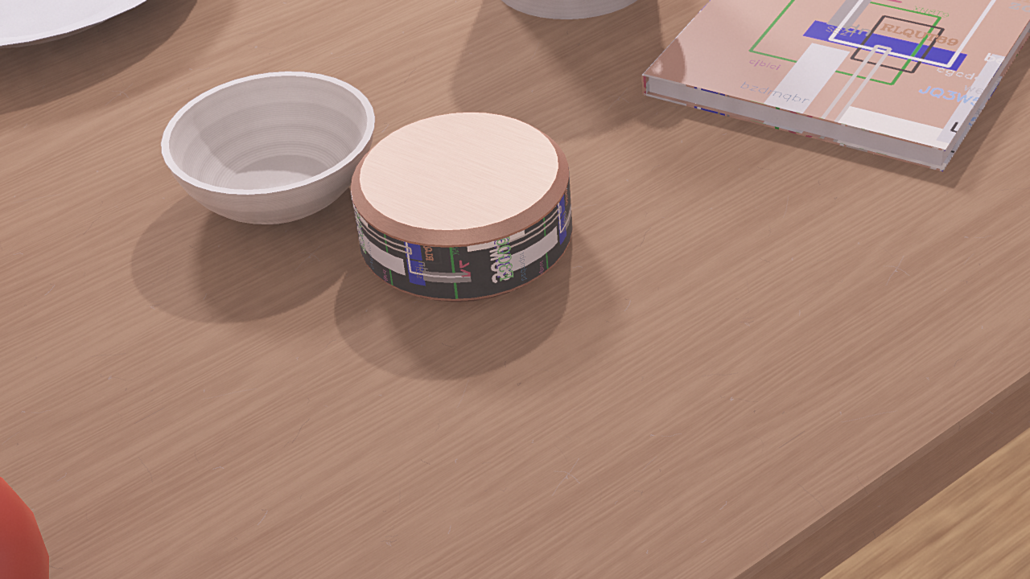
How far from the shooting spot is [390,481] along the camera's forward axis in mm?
582

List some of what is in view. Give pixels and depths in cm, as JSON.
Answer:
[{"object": "can", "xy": [463, 207], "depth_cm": 64.0}]

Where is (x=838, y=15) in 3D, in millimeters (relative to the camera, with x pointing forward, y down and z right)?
(770, -124, 146)

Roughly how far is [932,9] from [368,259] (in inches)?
11.46

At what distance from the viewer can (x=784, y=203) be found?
26.95 inches

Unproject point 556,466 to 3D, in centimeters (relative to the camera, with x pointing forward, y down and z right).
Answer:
(58.2, 6.0, 1.4)

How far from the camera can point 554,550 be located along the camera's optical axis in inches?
21.76

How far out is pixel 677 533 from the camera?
1.819 ft

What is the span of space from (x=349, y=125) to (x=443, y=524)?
0.215 metres

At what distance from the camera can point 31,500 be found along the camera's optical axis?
0.587 meters

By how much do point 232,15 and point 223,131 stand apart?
0.126 metres

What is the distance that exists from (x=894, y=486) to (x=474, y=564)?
5.68 inches

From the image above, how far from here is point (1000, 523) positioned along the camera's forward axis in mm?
1430

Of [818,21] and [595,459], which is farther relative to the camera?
[818,21]

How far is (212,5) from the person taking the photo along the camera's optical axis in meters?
0.839

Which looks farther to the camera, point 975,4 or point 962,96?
point 975,4

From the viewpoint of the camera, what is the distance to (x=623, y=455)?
1.914 ft

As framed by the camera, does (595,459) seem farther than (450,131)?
No
